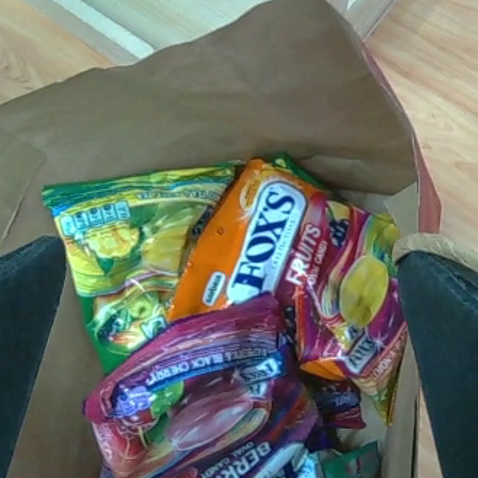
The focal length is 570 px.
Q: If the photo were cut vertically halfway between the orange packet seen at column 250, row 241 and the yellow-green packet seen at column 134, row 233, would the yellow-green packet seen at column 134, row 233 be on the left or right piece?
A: left
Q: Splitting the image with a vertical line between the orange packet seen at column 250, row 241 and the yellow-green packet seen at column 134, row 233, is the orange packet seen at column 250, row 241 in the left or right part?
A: right
